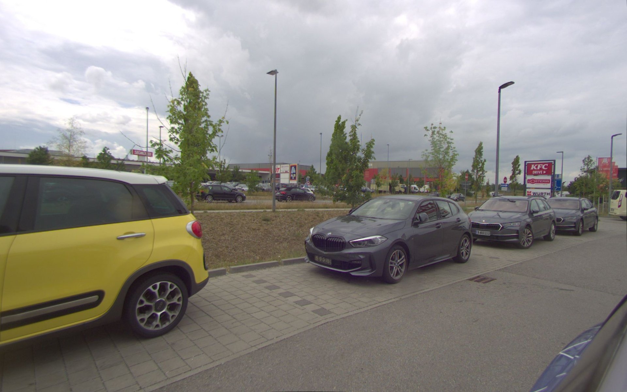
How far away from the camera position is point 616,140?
24.2 m

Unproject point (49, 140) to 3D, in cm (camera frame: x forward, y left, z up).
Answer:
(3088, 2473, 474)

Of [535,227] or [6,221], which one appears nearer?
[6,221]

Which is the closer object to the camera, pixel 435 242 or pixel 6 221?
pixel 6 221

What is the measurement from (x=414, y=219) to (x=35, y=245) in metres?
5.19

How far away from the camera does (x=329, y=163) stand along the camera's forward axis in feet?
80.5

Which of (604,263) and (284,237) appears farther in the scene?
(284,237)

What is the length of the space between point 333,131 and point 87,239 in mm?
23011

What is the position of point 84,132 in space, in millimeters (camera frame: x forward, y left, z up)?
(32698, 22697, 5812)

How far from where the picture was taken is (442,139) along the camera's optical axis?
59.6 ft

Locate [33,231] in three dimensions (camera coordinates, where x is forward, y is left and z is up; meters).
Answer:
(2.58, 2.20, -0.30)

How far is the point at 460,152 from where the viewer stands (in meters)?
18.5

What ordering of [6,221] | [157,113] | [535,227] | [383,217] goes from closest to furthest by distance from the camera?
[6,221] → [383,217] → [157,113] → [535,227]

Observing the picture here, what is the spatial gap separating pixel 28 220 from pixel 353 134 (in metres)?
12.5

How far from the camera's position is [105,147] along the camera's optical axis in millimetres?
50817

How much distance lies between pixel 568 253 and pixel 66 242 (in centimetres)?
1049

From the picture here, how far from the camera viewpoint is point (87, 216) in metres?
2.89

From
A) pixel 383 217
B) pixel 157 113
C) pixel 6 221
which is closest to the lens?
pixel 6 221

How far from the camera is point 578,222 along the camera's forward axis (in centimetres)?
1242

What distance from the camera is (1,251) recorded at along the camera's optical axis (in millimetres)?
2405

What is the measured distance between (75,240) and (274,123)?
14485 millimetres

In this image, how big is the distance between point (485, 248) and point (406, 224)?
15.4 feet

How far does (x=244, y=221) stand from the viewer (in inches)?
574
